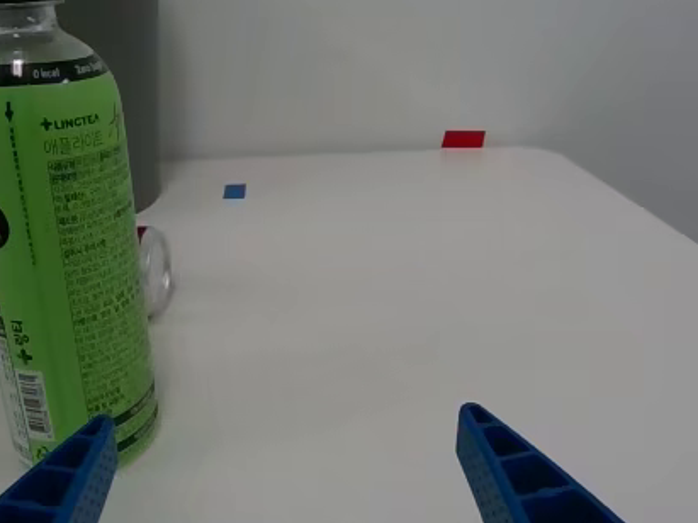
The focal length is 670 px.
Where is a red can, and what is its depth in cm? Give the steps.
Position in the image: (155, 269)
Edge pixels: (152, 226), (161, 313)
Size in pixels = sqrt((161 - 152)^2 + (313 - 226)^2) = 87 px
True size: about 5.3 cm
Depth = focal length * true size / size in pixels = 670 * 5.3 / 87 = 40.8 cm
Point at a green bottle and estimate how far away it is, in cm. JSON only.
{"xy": [43, 216], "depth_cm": 22.5}
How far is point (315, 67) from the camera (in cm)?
65.9
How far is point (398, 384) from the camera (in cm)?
33.4
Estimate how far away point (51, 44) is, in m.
0.220
